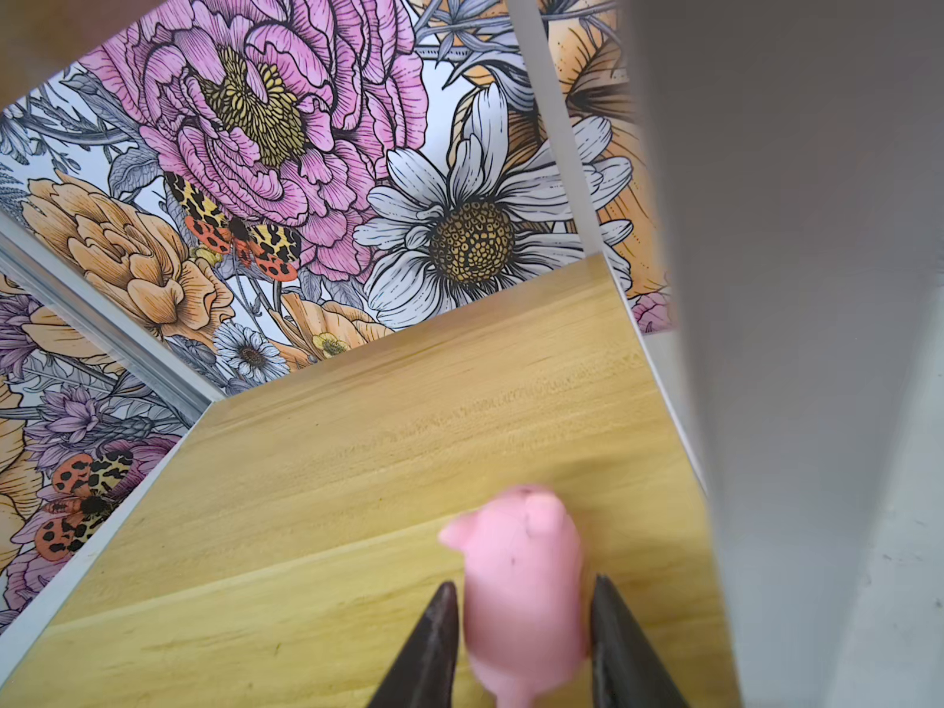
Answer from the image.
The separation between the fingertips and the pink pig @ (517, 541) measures 1.9 cm.
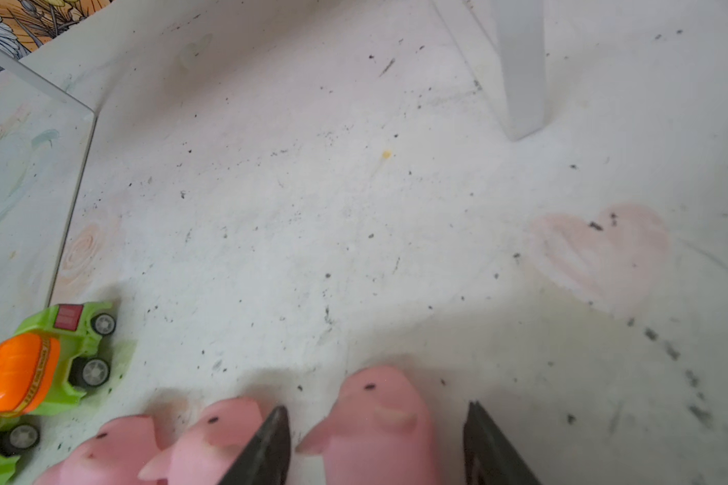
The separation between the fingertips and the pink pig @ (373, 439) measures 1.0 cm.
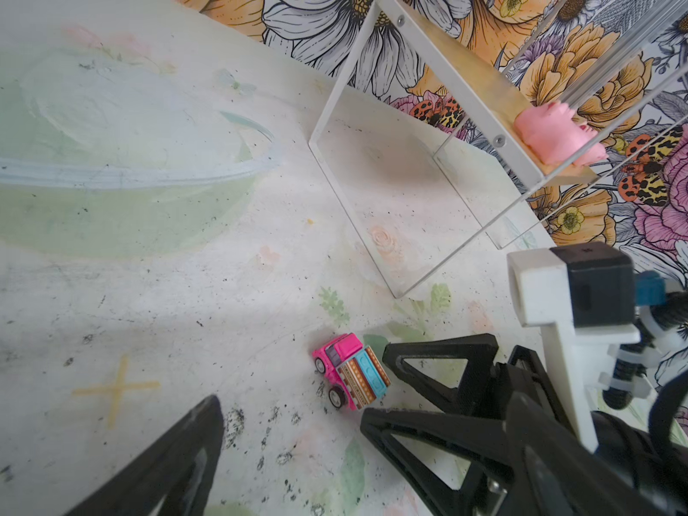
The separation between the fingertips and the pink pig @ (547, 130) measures 20.6 cm.
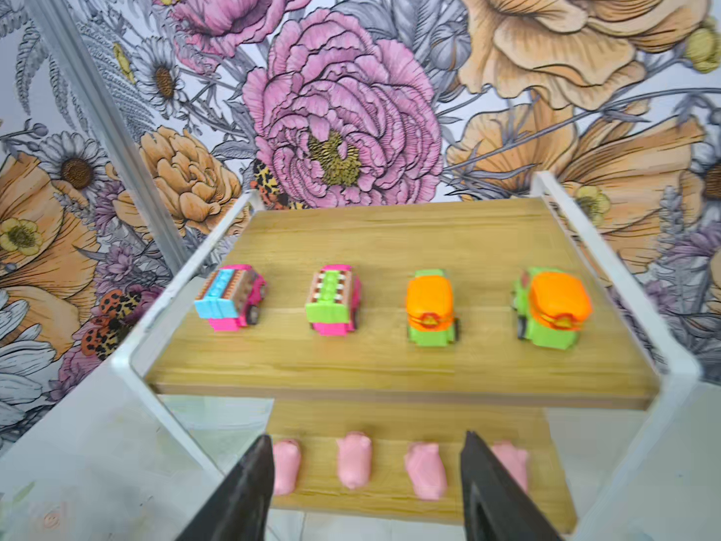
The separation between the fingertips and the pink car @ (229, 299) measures 14.1 cm.
